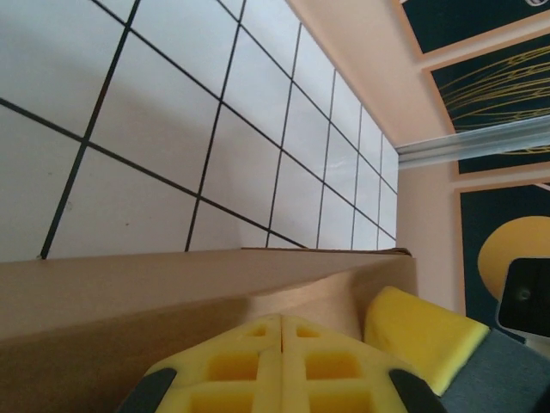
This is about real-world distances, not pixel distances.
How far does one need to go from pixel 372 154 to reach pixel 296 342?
595 millimetres

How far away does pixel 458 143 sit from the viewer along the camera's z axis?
725 mm

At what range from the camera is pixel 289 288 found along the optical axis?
0.414 ft

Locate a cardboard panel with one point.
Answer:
(171, 292)

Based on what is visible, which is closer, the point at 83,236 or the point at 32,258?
the point at 32,258

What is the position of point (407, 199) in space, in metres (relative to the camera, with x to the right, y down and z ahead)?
(0.306, -0.021, 0.773)

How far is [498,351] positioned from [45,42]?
28.8 centimetres

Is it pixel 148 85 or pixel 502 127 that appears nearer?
pixel 148 85

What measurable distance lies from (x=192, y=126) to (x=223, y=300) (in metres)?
0.224

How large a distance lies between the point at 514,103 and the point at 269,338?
726 millimetres

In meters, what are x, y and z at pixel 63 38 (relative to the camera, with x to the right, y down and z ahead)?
(-0.137, -0.111, 0.219)

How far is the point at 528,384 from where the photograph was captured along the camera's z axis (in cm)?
12.4

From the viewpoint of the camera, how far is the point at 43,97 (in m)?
0.207

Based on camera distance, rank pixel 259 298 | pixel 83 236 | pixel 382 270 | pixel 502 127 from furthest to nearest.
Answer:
pixel 502 127 → pixel 83 236 → pixel 382 270 → pixel 259 298

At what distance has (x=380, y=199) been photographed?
638 millimetres

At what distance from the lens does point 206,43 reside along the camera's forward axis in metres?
0.320

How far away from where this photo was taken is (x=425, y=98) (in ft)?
2.075

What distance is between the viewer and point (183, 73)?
0.295 metres
